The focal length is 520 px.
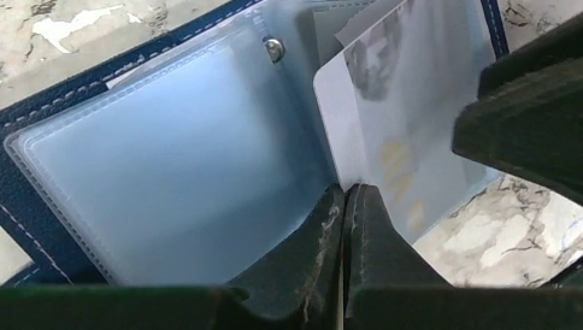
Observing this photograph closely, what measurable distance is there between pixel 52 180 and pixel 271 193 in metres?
0.058

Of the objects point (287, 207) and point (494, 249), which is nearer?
point (287, 207)

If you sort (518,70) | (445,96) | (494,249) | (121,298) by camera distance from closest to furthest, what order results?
(121,298) < (518,70) < (445,96) < (494,249)

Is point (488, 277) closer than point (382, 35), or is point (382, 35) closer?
point (382, 35)

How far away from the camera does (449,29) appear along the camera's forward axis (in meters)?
0.156

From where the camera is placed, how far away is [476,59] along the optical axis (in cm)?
16.6

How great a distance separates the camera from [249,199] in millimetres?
161

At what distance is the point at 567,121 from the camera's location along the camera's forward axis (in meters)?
0.115

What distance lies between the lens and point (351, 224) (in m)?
0.111

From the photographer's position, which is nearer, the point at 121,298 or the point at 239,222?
the point at 121,298

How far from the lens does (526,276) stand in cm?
22.1

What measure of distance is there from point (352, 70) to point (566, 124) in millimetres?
56

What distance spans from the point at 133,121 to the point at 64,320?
11.7 cm

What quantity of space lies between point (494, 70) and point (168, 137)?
9.5 centimetres

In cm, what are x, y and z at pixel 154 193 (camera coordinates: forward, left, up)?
(15.4, 3.7, -0.8)

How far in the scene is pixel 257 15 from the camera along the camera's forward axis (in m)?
0.147

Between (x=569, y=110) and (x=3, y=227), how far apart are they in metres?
0.146

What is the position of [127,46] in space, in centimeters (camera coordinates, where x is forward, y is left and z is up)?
(14.7, 4.3, 3.2)

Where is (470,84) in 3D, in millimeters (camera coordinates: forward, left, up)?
(168, -60, 27)

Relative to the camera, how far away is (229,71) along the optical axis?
14.9 centimetres

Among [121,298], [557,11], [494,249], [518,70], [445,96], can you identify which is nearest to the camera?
[121,298]

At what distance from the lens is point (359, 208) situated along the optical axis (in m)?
0.119

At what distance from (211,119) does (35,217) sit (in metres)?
0.051
